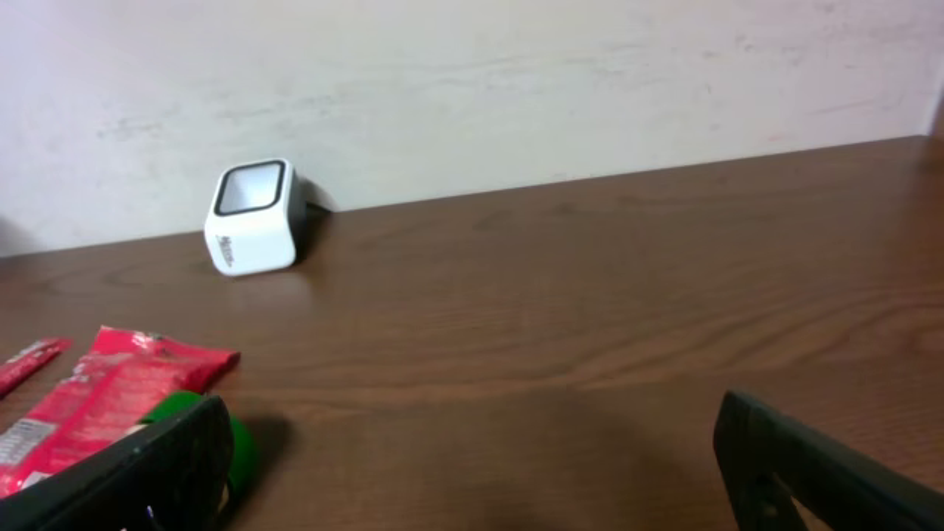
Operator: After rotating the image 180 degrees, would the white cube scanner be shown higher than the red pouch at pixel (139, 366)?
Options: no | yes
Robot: no
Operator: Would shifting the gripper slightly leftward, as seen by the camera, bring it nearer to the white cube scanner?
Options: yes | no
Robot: yes
